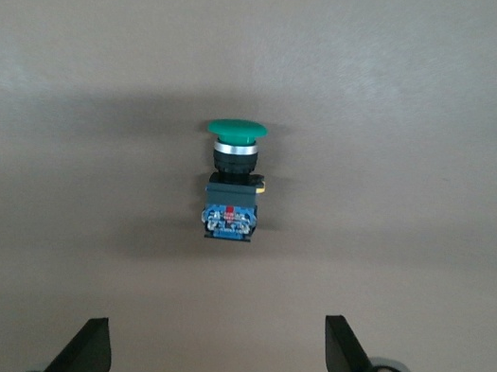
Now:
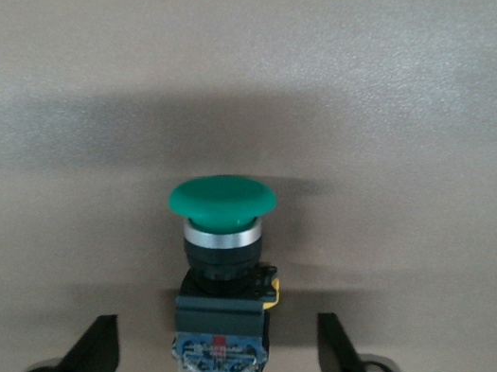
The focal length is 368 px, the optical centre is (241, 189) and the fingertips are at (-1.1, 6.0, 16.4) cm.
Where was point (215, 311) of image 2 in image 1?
[228, 192]
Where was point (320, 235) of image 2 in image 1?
[291, 159]
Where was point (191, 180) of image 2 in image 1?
[218, 119]
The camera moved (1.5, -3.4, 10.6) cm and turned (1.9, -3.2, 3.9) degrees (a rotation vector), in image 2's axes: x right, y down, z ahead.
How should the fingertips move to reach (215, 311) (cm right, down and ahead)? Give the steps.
In image 1: (228, 192)
Lens distortion: small
Corrected for the turn = (228, 192) rotated by (-1.9, 3.2, -3.9) degrees = (249, 204)
Disparity in y = 204 - 311 = -107 px
Pixels from centre = 204 - 189 = 15 px
Depth = (focal length * move down - pixels from centre * move ahead) / disparity = (368 * (-3.4) - 15 * 10.6) / (-107) = (-1251.2 - 159) / (-107) = -1410.2 / (-107) = 13.2 cm
Right of the camera = (x - centre x) * depth / focal length = (215 - 241) * 13.2 / 368 = -0.9 cm
Down from the camera = (y - centre y) * depth / focal length = (311 - 189) * 13.2 / 368 = 4.4 cm
Offset = (right, down, depth) - fingertips = (-0.9, 4.4, 13.2) - (-1.1, 6.0, 16.4) = (0.2, -1.6, -3.2) cm
Would closing now pinch that exact spot? no
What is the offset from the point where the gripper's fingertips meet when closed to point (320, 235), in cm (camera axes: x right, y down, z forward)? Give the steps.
In image 1: (291, 159)
Lens distortion: small
Corrected for the turn = (291, 159) rotated by (-1.9, 3.2, -3.9) degrees = (310, 167)
Disparity in y = 167 - 235 = -68 px
Pixels from centre = 167 - 189 = -22 px
Depth = (focal length * move down - pixels from centre * move ahead) / disparity = (368 * (-3.4) - (-22) * 10.6) / (-68) = (-1251.2 - (-233.2)) / (-68) = -1018 / (-68) = 15.0 cm
Right of the camera = (x - centre x) * depth / focal length = (320 - 241) * 15.0 / 368 = 3.2 cm
Down from the camera = (y - centre y) * depth / focal length = (235 - 189) * 15.0 / 368 = 1.9 cm
Offset = (right, down, depth) - fingertips = (3.2, 1.9, 15.0) - (-1.1, 6.0, 16.4) = (4.3, -4.1, -1.4) cm
Would closing now pinch that exact spot? no
